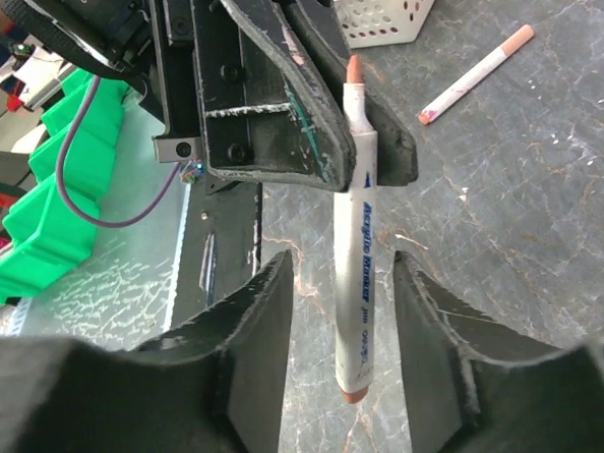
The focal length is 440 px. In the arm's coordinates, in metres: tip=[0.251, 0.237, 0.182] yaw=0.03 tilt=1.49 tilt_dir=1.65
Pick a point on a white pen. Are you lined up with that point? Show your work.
White pen: at (352, 203)
Where the gripper would land if lowered straight down: (486, 369)
Offset right in the picture ≈ 0.017 m, after correcting for the viewing angle (in raw pixels, the point is left of the landing spot)
Offset up in the picture ≈ 0.002 m
Picture right, in the arm's axes = (cos(yaw), sin(yaw)) = (cos(0.03), sin(0.03)) = (1.000, 0.030)
Picture up, in the arm's axes = (-sin(yaw), cos(yaw)) = (-0.030, 1.000)
Move = offset right × picture right + offset up × picture up = 0.017 × (1.000, 0.030) + 0.002 × (-0.030, 1.000) = (0.017, 0.003) m
Target = tip + move = (0.251, 0.237) + (0.017, 0.003) = (0.268, 0.240) m
Length of the move = √(0.017² + 0.003²) = 0.017 m
Lined up (within 0.02 m)? 0.017 < 0.02, so yes
